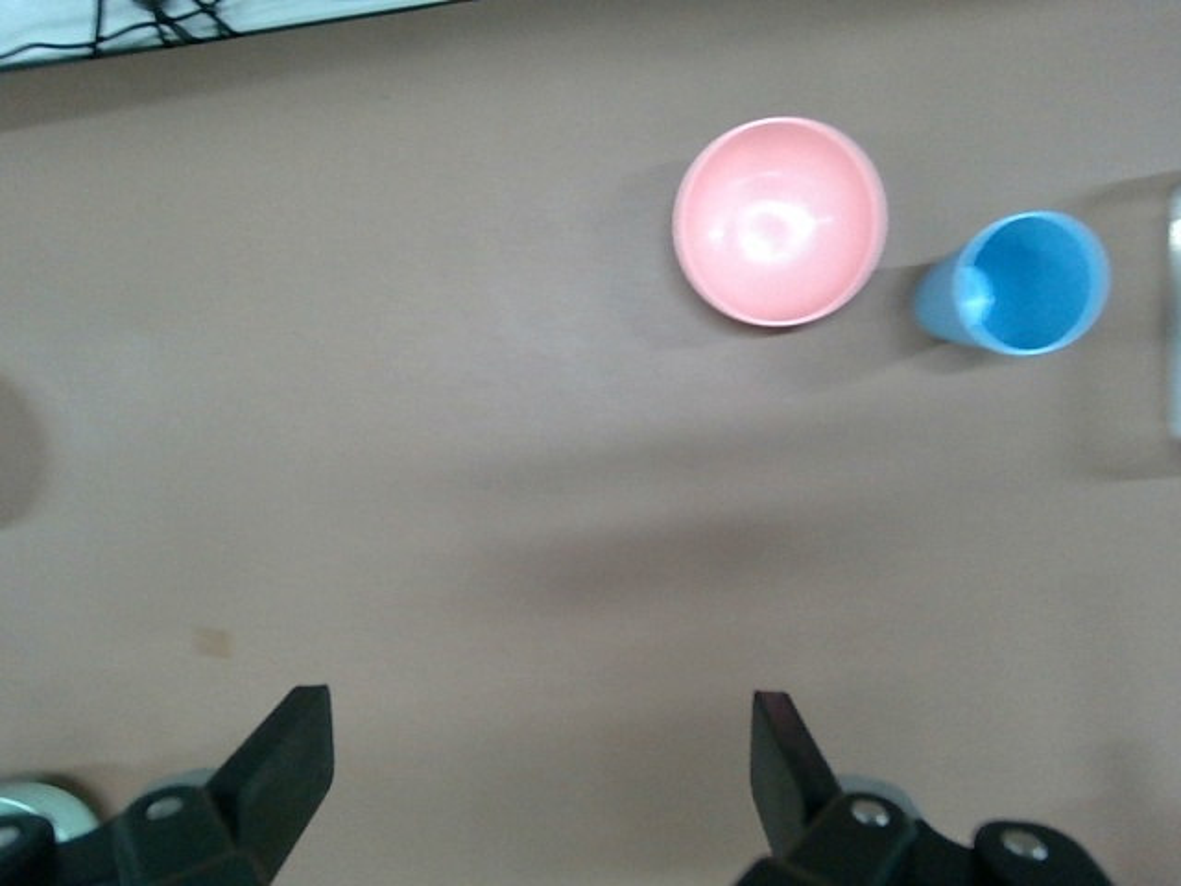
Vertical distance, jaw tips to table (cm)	38.7
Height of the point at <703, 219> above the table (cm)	2.5
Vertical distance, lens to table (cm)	54.3
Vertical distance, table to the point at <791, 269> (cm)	1.5
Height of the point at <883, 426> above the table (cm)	0.0
